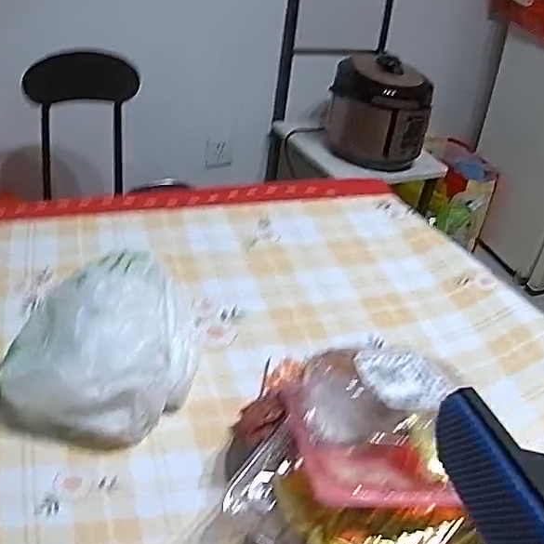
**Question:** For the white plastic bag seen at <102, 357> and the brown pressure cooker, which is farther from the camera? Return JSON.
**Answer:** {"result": "brown pressure cooker"}

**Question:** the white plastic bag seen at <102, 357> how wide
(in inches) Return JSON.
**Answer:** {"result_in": 6.9}

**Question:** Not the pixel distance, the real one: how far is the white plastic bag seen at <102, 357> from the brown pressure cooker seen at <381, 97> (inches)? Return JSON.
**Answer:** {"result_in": 45.7}

